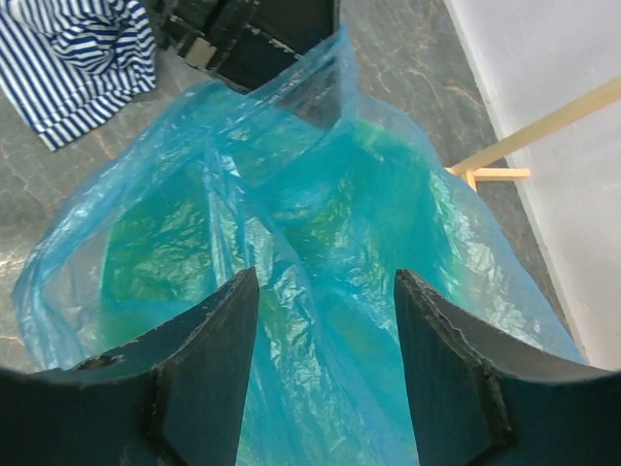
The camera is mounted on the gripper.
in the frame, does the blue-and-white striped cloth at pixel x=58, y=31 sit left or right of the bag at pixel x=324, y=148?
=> left
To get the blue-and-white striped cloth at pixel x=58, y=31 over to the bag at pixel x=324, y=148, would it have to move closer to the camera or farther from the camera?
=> closer
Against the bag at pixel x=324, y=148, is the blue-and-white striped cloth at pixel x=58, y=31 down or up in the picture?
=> up
